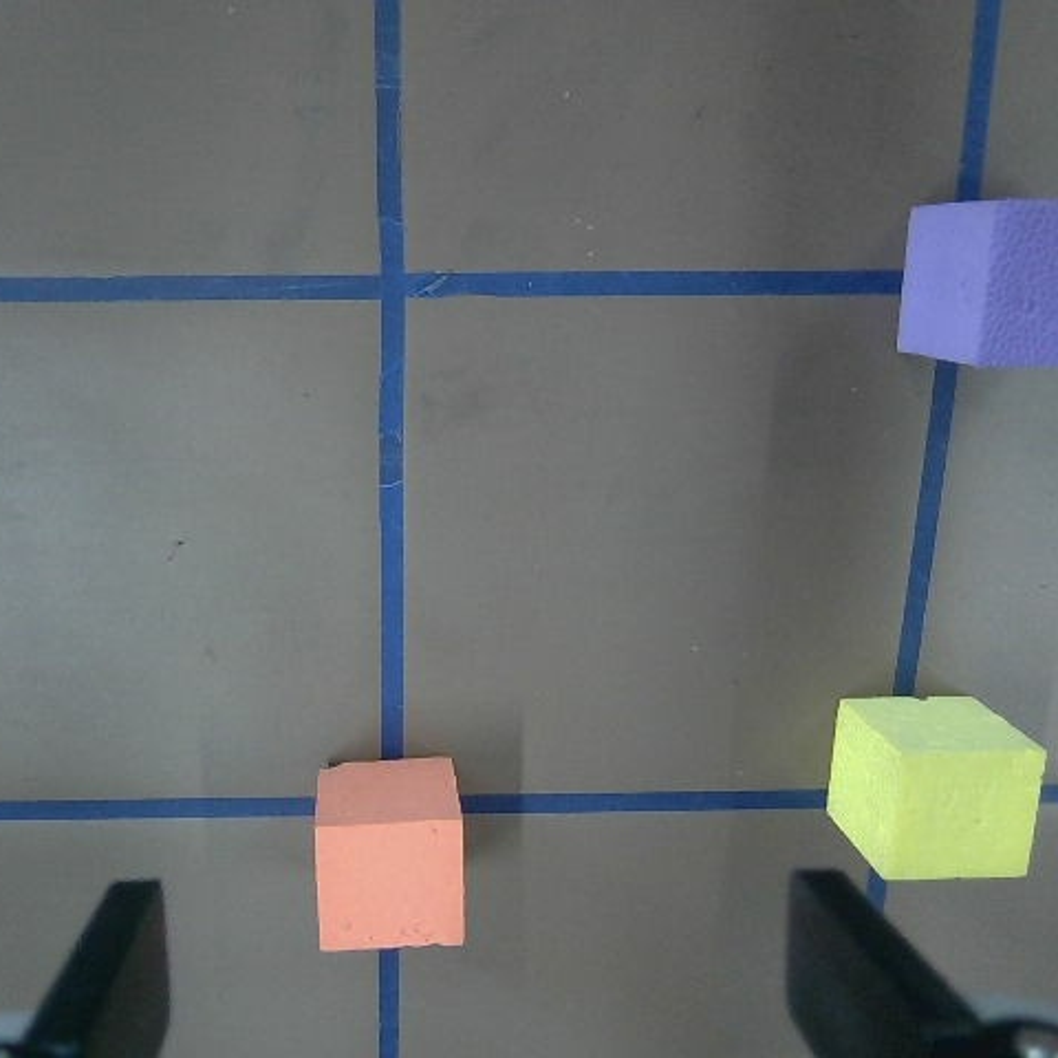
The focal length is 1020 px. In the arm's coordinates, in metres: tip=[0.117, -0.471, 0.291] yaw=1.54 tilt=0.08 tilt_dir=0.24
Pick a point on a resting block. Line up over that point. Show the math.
Resting block: pixel (935, 781)
Going straight down, the gripper lands at: (411, 539)
Offset right in the picture ≈ 0.211 m
Offset up in the picture ≈ -0.098 m
Picture right, in the arm's axes = (cos(yaw), sin(yaw)) = (cos(1.54), sin(1.54)) = (0.031, 1.000)
Picture up, in the arm's axes = (-sin(yaw), cos(yaw)) = (-1.000, 0.031)
Move = offset right × picture right + offset up × picture up = 0.211 × (0.031, 1.000) + (-0.098) × (-1.000, 0.031) = (0.105, 0.208) m
Goal = tip + move = (0.117, -0.471) + (0.105, 0.208) = (0.222, -0.263) m
Length of the move = √(0.105² + 0.208²) = 0.233 m
Lined up already (within 0.02 m)? 0.233 ≥ 0.02, so no
